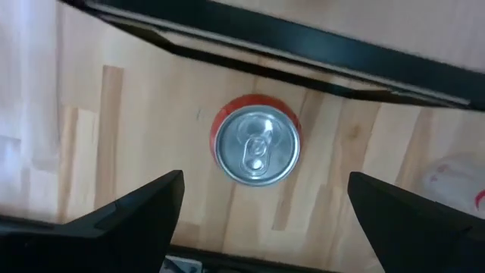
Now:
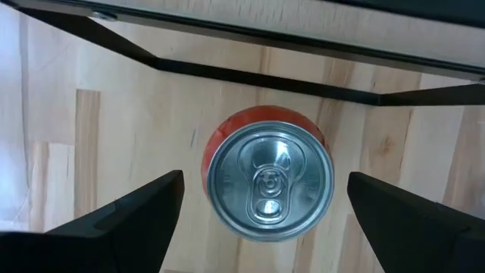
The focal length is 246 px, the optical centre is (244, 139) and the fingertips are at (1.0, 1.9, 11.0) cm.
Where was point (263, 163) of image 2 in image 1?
[253, 133]
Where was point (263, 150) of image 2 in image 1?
[254, 124]
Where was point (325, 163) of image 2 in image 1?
[295, 137]
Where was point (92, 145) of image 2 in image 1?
[115, 113]
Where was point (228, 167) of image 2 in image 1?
[229, 135]
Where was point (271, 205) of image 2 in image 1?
[257, 163]
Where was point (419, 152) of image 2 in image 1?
[381, 140]
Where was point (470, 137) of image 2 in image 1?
[422, 132]
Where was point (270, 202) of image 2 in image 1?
[256, 160]
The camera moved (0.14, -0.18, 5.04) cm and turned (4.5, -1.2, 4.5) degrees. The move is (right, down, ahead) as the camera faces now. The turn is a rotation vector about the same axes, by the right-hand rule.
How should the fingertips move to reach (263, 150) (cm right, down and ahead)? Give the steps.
Same point in image 1: (254, 124)
Lens distortion: small
Without the rotation = (254, 124) rotated by (-4.5, 1.2, -4.5) degrees = (259, 142)
Disparity in y = 142 - 150 = -8 px, too small to triangulate
Estimated depth ~ 10.4 cm
Right of the camera = (x - centre x) * depth / focal length = (263 - 244) * 10.4 / 246 = 0.8 cm
Down from the camera = (y - centre y) * depth / focal length = (150 - 139) * 10.4 / 246 = 0.5 cm
Offset = (right, down, depth) - fingertips = (0.8, 0.5, 10.4) - (1.0, 1.9, 11.0) = (-0.2, -1.4, -0.6) cm
Between the fingers? maybe
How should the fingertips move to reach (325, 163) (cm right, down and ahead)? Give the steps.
Same point in image 1: (295, 137)
Lens distortion: small
Without the rotation = (295, 137) rotated by (-4.5, 1.2, -4.5) degrees = (301, 152)
Disparity in x = 301 - 325 = -24 px
Pixels from centre = 301 - 244 = 57 px
Depth = (focal length * move right - pixels from centre * move ahead) / disparity = (246 * 0.14 - 57 * 5.04) / (-24) = (34.44 - 287.28) / (-24) = -252.84 / (-24) = 10.5 cm
Right of the camera = (x - centre x) * depth / focal length = (325 - 244) * 10.5 / 246 = 3.5 cm
Down from the camera = (y - centre y) * depth / focal length = (163 - 139) * 10.5 / 246 = 1.0 cm
Offset = (right, down, depth) - fingertips = (3.5, 1.0, 10.5) - (1.0, 1.9, 11.0) = (2.5, -0.9, -0.5) cm
Between the fingers? maybe
